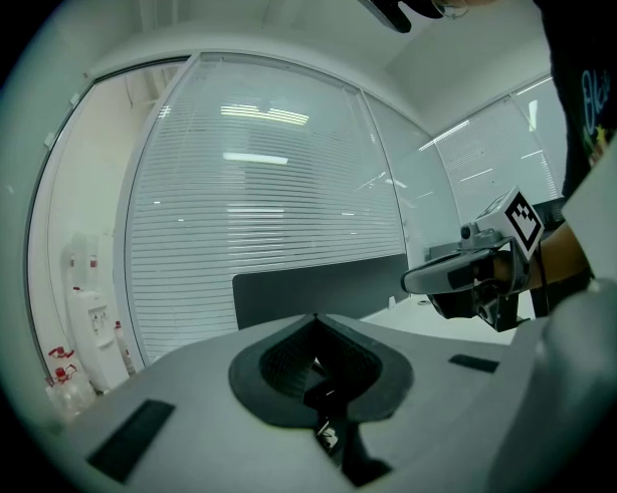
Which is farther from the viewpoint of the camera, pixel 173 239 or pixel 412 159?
pixel 412 159

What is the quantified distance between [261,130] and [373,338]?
748 millimetres

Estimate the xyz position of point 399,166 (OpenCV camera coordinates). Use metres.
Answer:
(0.626, -0.551, 0.866)

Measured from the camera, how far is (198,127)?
42.7cm

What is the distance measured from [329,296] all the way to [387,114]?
1.529m

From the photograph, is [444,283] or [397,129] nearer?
[444,283]

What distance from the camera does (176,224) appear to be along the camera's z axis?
1.277 feet

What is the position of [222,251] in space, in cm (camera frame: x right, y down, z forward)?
(-26.8, 1.7, 43.8)

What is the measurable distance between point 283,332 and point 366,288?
58.5 cm

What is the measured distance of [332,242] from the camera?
59.0 cm

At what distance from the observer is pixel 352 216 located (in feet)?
2.116

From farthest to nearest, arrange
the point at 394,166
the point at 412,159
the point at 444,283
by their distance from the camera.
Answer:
the point at 412,159, the point at 394,166, the point at 444,283

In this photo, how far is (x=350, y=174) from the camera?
2.212 feet

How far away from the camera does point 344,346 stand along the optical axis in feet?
0.236

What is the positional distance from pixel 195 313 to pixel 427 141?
7.896 feet

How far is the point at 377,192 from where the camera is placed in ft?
2.411

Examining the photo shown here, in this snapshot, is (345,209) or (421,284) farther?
(345,209)

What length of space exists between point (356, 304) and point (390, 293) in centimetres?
21.2

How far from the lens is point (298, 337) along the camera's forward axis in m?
0.082

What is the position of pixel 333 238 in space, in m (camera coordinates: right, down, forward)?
(0.098, -0.032, 0.593)

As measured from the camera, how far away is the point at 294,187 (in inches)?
21.89

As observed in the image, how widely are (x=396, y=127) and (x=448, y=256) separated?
1.445 metres

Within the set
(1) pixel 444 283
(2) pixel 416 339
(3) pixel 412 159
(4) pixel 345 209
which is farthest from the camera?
(3) pixel 412 159
